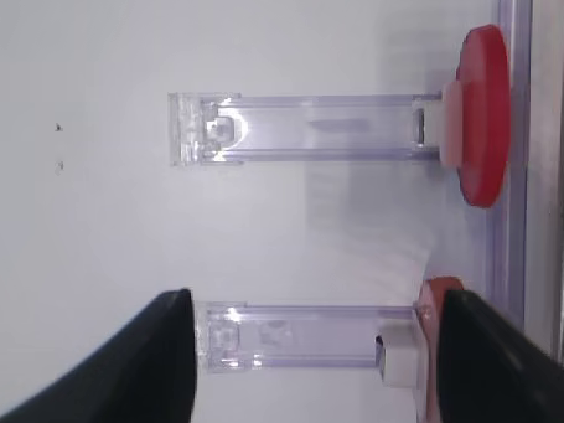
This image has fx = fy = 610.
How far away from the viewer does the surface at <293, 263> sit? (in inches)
13.1 inches.
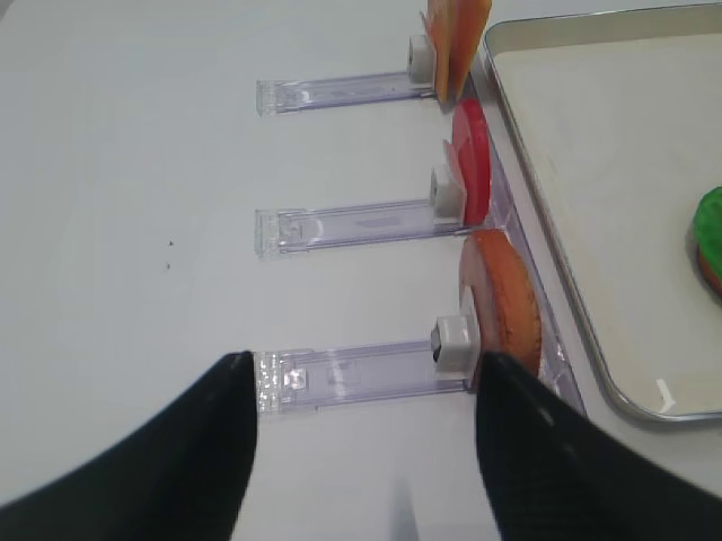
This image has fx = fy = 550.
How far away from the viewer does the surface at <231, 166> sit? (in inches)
17.4 inches.
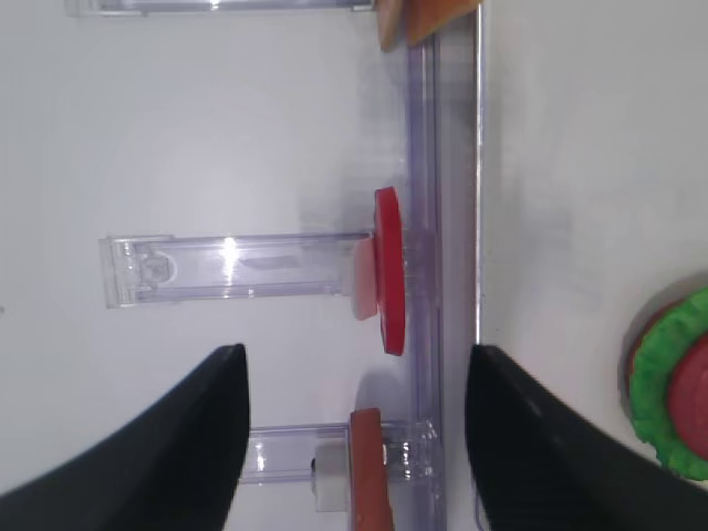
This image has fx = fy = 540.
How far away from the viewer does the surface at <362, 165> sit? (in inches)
11.6 inches.
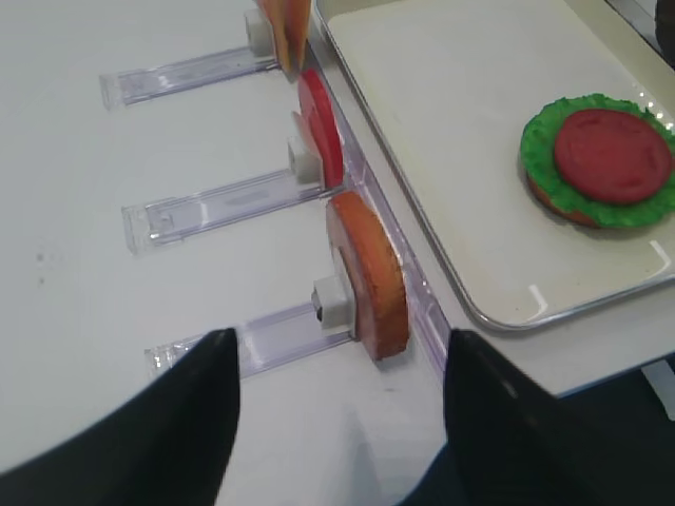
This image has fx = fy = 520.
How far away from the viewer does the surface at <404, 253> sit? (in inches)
14.3 inches.
